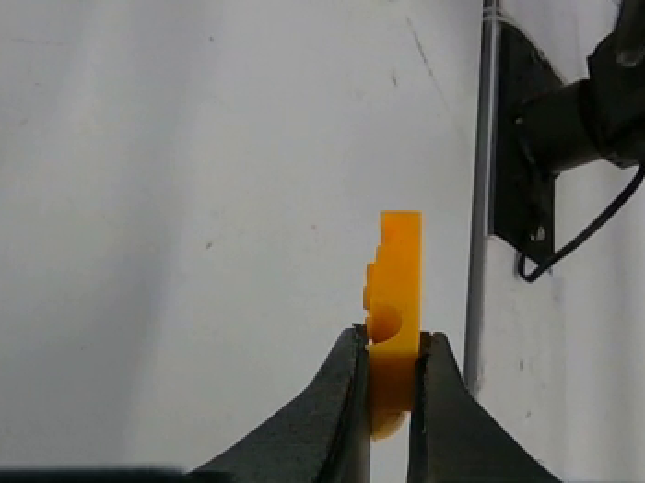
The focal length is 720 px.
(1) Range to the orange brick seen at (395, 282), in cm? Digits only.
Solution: 14.3
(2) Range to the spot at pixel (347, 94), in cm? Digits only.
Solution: 43.0
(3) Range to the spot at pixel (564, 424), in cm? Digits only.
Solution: 51.9
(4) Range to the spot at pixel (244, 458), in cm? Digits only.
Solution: 8.4
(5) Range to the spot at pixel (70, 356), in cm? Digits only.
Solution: 28.2
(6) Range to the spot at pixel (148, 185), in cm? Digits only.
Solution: 32.3
